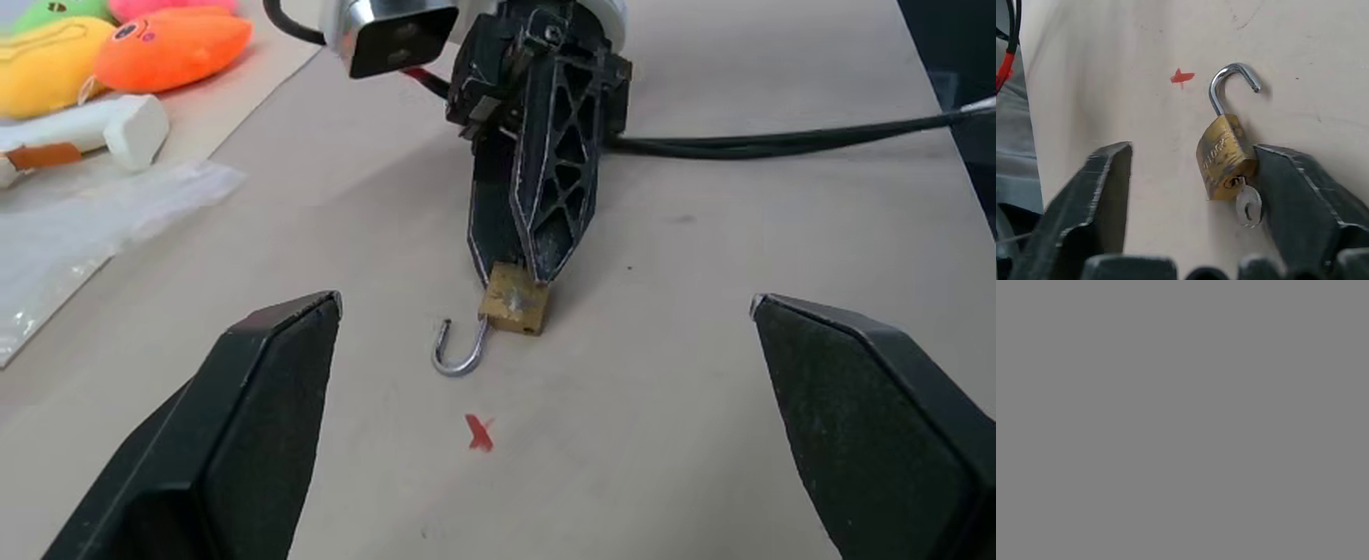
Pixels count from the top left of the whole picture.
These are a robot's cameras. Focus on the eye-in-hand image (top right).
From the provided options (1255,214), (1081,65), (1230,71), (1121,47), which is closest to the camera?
(1255,214)

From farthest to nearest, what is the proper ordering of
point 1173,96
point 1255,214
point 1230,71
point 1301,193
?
point 1173,96, point 1230,71, point 1255,214, point 1301,193

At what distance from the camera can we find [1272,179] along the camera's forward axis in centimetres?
9.1

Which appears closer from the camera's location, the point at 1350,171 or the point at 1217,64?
the point at 1350,171

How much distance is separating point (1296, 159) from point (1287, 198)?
0.036 feet

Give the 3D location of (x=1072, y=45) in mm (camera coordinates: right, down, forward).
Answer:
(-91, -79, 242)

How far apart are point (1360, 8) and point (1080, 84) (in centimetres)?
18.1

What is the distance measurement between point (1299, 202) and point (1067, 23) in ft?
0.834

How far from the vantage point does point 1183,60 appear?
142 mm

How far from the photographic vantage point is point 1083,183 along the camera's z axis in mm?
69

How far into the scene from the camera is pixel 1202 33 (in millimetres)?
135

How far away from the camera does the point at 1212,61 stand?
0.129 m

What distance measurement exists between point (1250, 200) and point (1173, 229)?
1.73 inches

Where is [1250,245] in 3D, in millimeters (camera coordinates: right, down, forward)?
(23, 36, 102)

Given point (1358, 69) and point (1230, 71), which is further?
point (1230, 71)

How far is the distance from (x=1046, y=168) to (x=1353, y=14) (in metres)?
0.235

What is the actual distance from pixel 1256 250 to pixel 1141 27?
13.4 cm

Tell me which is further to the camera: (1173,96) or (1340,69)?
(1173,96)

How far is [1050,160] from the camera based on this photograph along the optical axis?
24.1cm

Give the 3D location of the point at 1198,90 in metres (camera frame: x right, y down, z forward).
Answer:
(0.007, -0.022, 0.132)

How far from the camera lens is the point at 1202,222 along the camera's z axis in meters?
0.118

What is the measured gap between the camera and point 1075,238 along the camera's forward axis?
0.199 ft

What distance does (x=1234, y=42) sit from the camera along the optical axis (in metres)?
0.121
